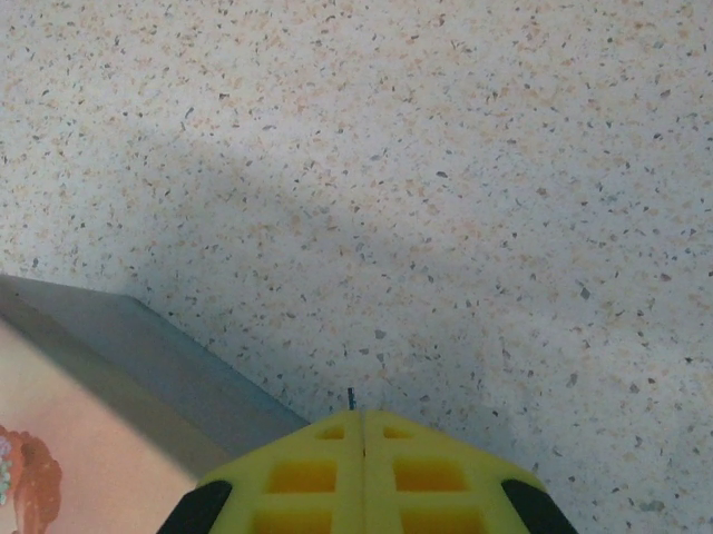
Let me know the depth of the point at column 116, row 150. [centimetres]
About 21.0 cm.
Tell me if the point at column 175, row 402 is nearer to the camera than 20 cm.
Yes.
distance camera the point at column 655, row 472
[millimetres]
About 147 mm.
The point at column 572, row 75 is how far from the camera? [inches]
About 7.0 in.
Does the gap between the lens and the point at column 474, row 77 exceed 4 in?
Yes.
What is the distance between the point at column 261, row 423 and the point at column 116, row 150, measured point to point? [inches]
About 6.1 in.
